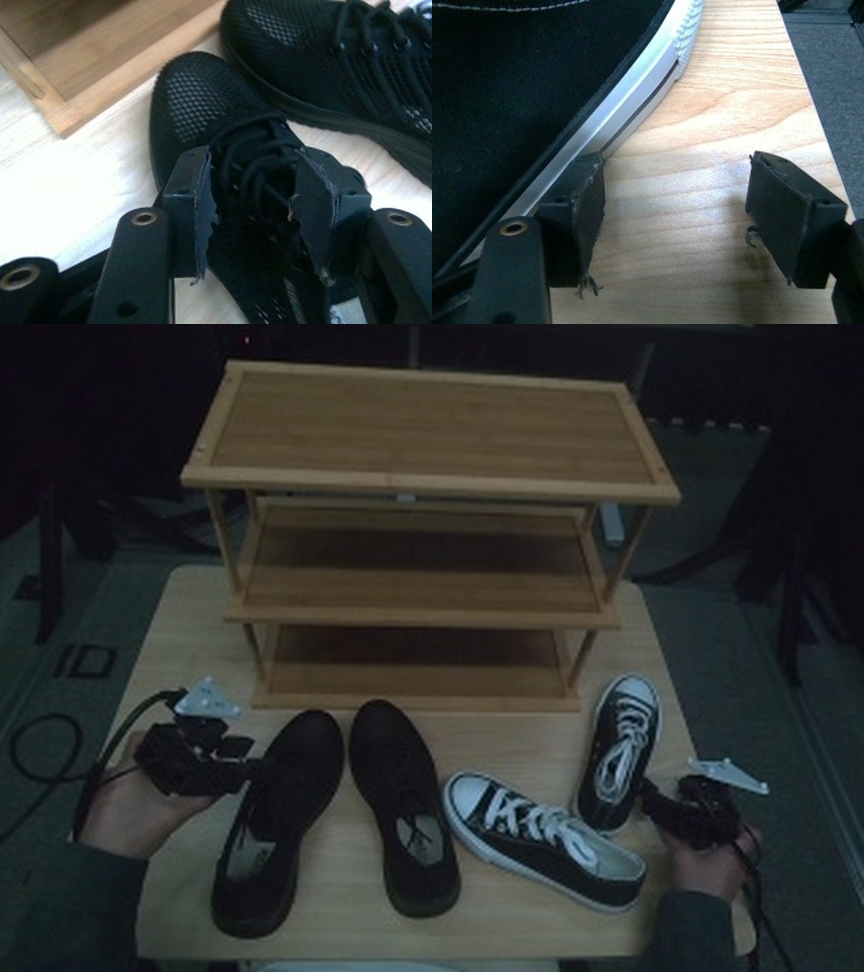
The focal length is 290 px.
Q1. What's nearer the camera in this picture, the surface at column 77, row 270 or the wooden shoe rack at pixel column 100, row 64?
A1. In the depth comparison of the surface at column 77, row 270 and the wooden shoe rack at pixel column 100, row 64, the closer one is the surface at column 77, row 270.

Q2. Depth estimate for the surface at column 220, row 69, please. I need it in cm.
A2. From the viewpoint of this photo, the surface at column 220, row 69 is 20.7 centimeters away.

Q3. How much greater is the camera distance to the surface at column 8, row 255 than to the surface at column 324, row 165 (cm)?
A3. The front-to-back separation from the surface at column 324, row 165 back to the surface at column 8, row 255 is 11.8 centimeters.

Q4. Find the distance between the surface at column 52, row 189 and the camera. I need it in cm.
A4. In this image, the depth of the surface at column 52, row 189 is roughly 22.5 centimeters.

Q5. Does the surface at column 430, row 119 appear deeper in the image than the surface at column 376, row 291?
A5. yes

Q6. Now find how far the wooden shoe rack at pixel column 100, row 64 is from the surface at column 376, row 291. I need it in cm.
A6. A straight line from the surface at column 376, row 291 to the wooden shoe rack at pixel column 100, row 64 would be 26.4 centimeters long.

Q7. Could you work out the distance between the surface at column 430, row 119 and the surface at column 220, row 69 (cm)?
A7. A straight line from the surface at column 430, row 119 to the surface at column 220, row 69 would be 14.2 centimeters long.

